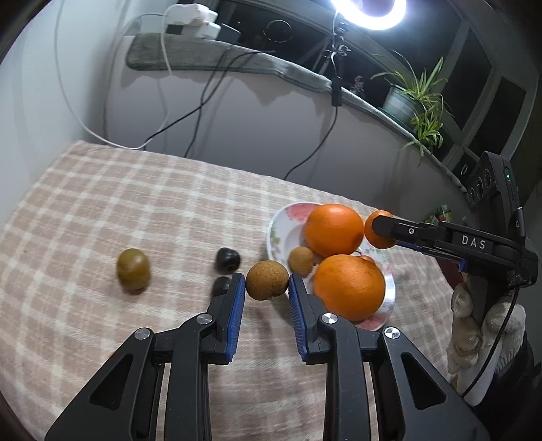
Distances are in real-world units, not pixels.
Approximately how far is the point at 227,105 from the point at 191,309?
1.275ft

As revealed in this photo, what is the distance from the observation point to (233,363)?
0.138 meters

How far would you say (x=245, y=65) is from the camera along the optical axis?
0.314 metres

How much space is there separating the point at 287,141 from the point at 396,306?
0.404m

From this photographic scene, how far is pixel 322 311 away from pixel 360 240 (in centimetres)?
16.8

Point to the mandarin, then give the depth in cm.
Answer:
[381, 242], 17.3 cm

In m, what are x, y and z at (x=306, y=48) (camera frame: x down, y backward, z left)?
(-0.447, -0.378, -0.100)

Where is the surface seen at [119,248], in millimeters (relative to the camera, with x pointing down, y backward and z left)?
(22, -165, 143)

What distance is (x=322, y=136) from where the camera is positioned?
45.6 centimetres

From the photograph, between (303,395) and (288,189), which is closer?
(303,395)

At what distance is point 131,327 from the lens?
125 mm

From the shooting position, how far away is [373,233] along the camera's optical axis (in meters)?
0.175

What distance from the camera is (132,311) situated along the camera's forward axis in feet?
0.440

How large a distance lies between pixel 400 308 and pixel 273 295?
0.793 ft

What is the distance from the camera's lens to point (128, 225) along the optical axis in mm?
186

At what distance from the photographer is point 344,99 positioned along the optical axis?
380 mm

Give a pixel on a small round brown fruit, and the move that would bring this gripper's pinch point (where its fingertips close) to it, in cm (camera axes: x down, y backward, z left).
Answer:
[267, 279], offset (-0.4, 1.2, 0.0)

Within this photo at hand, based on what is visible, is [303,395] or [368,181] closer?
[303,395]

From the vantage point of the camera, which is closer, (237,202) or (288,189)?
(237,202)
